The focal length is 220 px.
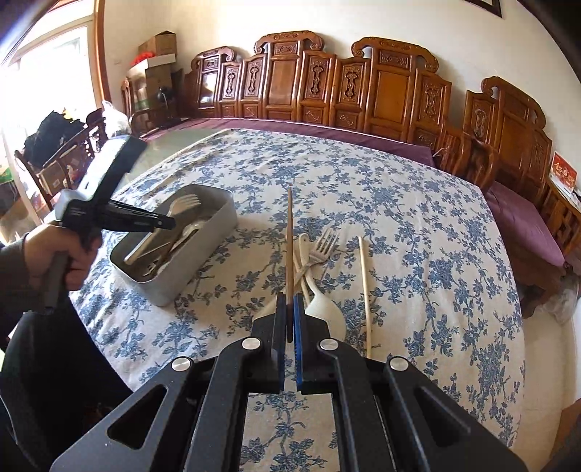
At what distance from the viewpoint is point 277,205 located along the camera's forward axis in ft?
1.36

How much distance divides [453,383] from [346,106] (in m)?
1.38

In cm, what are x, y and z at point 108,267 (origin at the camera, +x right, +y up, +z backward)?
(-32.5, -3.9, -30.4)

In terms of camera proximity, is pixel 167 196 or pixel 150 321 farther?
pixel 167 196

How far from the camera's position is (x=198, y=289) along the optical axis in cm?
28.0

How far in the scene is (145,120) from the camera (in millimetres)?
1374

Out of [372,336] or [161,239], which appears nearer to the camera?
[372,336]

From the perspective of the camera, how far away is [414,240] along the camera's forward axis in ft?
1.12

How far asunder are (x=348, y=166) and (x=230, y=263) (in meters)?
0.40

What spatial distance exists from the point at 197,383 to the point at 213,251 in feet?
0.92

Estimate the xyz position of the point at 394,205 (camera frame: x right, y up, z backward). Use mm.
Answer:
(214, 81, -415)

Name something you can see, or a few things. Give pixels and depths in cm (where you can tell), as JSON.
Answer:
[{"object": "brown chopstick", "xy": [289, 254]}, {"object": "tray", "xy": [195, 251], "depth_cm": 28.6}]

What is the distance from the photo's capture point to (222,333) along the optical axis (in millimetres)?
238

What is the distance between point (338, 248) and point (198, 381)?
29.1 centimetres

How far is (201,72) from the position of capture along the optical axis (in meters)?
1.40

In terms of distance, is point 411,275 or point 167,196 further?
point 167,196

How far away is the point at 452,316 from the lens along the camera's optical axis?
235 millimetres

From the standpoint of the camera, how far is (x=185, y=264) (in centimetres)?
27.1
